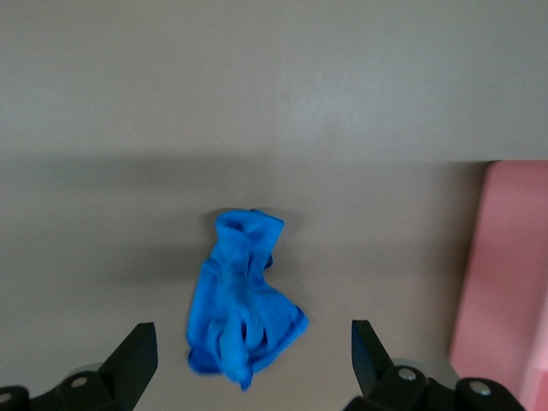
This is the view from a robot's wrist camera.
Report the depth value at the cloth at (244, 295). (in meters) 0.258 meters
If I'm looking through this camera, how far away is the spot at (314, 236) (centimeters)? 29.5 centimeters
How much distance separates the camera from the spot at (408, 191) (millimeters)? 291 millimeters
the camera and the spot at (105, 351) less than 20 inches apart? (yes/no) Yes
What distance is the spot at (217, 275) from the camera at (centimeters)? 27.3 centimeters
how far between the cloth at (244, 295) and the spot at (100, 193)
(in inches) 5.8 inches
